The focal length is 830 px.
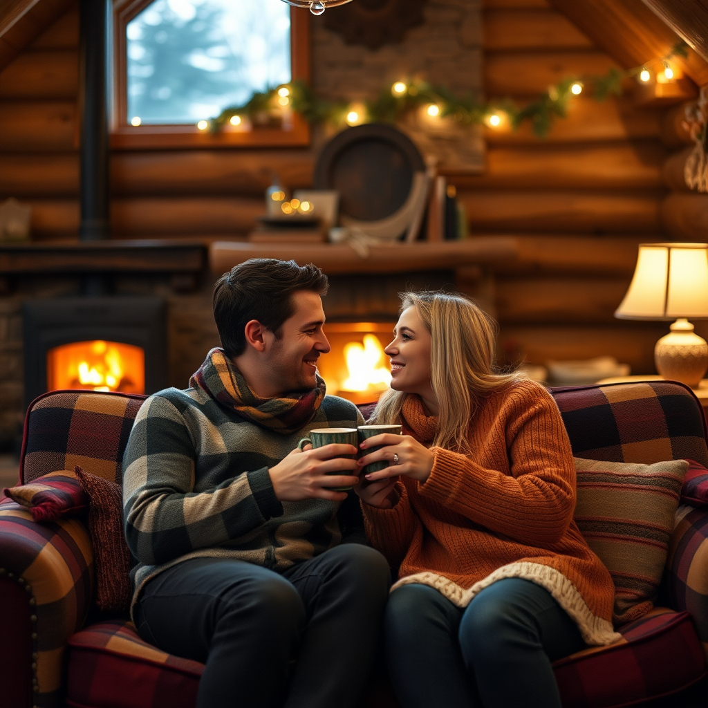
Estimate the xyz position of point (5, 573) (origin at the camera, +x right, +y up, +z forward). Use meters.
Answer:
(-0.66, -0.42, 1.58)

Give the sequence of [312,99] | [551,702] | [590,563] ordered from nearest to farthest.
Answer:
[551,702] < [590,563] < [312,99]

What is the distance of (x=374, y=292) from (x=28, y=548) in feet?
9.50

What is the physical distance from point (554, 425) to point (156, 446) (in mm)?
861

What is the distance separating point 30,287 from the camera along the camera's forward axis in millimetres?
4535

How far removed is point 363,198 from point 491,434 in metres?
2.85

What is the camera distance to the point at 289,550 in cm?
175

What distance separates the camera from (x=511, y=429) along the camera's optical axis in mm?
1859

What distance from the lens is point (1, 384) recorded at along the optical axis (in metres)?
4.54

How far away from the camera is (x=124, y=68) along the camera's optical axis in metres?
4.84

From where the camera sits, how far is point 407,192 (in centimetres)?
448

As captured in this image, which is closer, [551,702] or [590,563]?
[551,702]

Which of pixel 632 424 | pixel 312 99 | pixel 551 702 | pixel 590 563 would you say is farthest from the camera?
pixel 312 99

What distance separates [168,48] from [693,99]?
2.92m

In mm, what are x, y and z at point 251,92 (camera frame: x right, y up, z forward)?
(-564, 1433, 4582)

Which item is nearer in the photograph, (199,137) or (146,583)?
(146,583)

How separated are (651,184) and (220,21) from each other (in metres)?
2.65

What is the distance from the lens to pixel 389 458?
1.63 metres

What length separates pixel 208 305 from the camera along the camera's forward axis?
452 centimetres

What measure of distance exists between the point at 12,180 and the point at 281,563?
3760mm

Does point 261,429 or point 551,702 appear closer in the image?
point 551,702

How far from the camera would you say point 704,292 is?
126 inches

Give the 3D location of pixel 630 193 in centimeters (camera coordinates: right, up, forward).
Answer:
(159, 92, 479)
